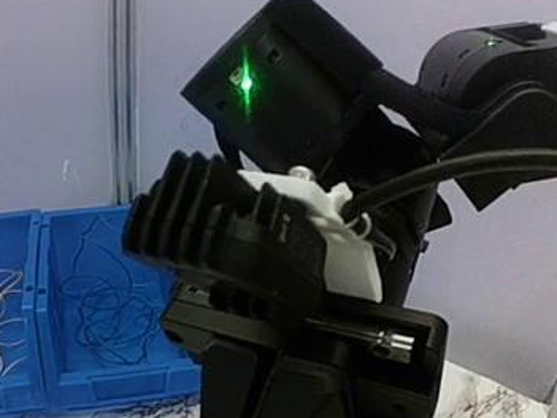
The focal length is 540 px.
Depth estimate for the spot at (238, 18), please.
[1] 39.5 cm
[2] 13.3 cm
[3] 22.9 cm
[4] 68.0 cm
[4]
What is the direct line distance between the spot at (99, 310) and the spot at (486, 126)?
[1] 100.4 cm
[2] 52.6 cm
[2]
What is the distance between the camera and the spot at (122, 199)?
[1] 175.0 cm
[2] 341.6 cm
[3] 89.6 cm
[3]
Okay, the spot at (151, 75) versus the spot at (99, 310): which one's closer to the camera?
[1] the spot at (99, 310)
[2] the spot at (151, 75)
[1]
Is the spot at (227, 13) out past 40 cm from the camera?
[1] No
[2] Yes
[2]
